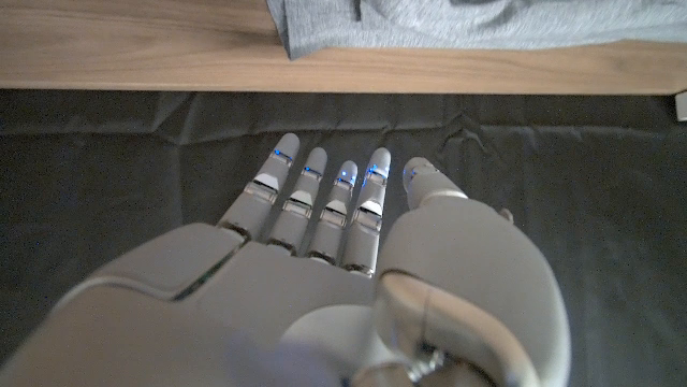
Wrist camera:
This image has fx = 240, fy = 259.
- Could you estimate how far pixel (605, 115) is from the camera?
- Pixel (605, 115) has a depth from the camera of 16 inches.
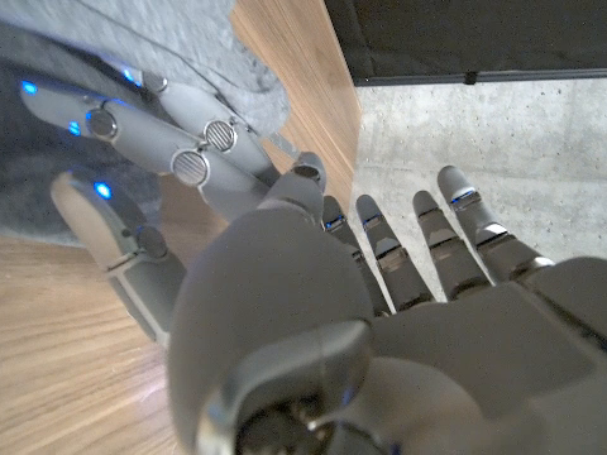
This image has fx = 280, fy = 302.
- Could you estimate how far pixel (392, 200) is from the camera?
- Pixel (392, 200) has a depth from the camera of 32 inches.
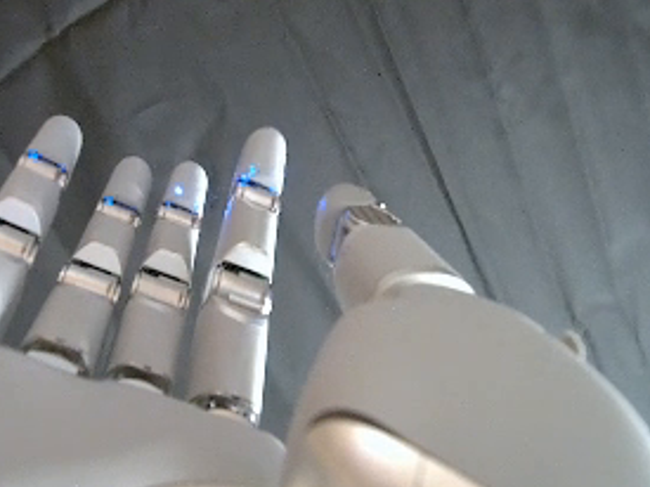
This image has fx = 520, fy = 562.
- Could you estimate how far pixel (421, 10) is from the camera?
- Pixel (421, 10) has a depth from the camera of 24 inches.
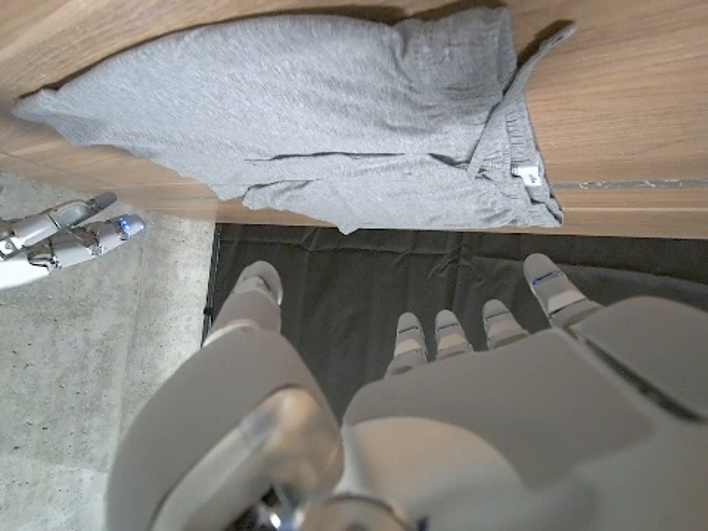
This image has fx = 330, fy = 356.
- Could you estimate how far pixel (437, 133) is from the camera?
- Pixel (437, 133) has a depth from the camera of 11 inches.
